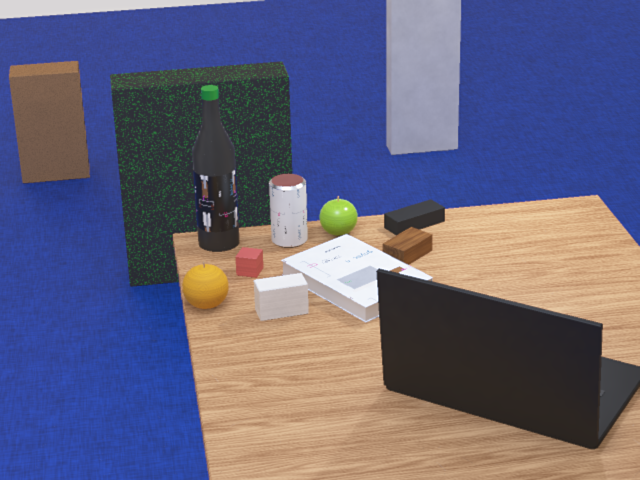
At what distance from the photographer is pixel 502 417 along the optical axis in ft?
6.605

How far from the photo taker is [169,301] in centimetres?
421.2

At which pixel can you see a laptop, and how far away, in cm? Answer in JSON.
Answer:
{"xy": [500, 360], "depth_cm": 196.1}

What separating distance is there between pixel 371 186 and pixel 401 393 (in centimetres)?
286.1

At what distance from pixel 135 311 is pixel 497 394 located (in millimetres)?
2311

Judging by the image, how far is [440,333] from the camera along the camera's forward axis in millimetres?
1993

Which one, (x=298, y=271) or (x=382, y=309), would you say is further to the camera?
(x=298, y=271)

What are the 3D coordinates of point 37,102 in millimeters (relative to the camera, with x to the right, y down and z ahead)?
(-988, -481, 4883)

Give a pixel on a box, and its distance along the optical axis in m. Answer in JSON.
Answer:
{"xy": [414, 217], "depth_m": 2.572}

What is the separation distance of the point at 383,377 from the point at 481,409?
161 mm

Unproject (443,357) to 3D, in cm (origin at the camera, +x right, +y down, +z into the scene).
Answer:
(17.8, 16.9, 201.3)

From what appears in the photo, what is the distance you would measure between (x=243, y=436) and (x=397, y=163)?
3.166 m

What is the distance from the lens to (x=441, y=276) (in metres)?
2.426

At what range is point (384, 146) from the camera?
17.200ft

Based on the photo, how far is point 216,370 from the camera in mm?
2169

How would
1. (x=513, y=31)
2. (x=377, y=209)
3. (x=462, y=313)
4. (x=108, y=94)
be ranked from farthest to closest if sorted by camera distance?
1. (x=513, y=31)
2. (x=108, y=94)
3. (x=377, y=209)
4. (x=462, y=313)

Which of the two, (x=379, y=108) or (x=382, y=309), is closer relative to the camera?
(x=382, y=309)

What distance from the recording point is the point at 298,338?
2.250m

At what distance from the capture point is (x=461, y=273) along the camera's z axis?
243.5 cm
